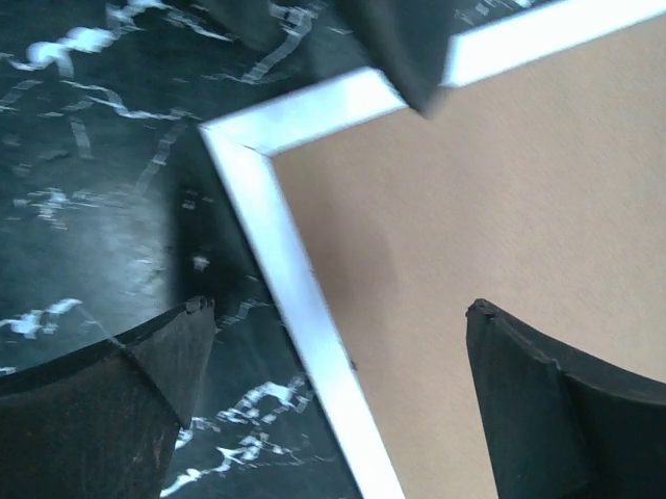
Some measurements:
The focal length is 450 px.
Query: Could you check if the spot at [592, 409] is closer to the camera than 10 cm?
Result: Yes.
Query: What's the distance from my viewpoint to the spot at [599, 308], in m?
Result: Roughly 0.229 m.
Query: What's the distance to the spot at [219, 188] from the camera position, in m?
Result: 0.200 m or so.
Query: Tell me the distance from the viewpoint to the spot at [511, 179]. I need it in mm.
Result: 206 mm, roughly.
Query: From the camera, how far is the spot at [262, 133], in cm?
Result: Roughly 18.4 cm from the viewpoint.
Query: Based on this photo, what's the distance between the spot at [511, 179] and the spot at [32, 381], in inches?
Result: Just about 7.6 in.
